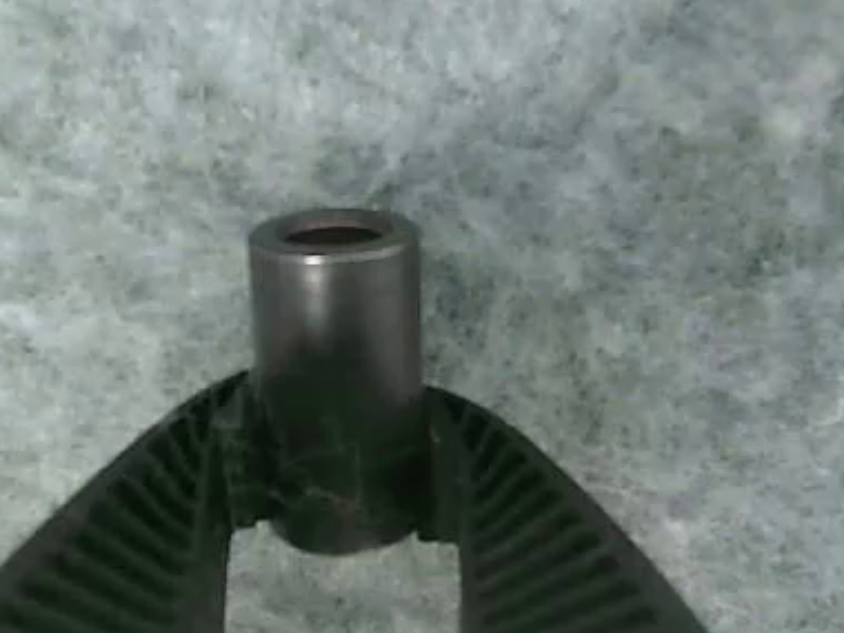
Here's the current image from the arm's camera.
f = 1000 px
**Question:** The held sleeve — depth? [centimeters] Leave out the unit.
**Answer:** 10.4

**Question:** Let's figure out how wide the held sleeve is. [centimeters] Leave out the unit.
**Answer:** 1.9

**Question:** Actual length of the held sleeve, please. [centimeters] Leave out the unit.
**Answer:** 3.8

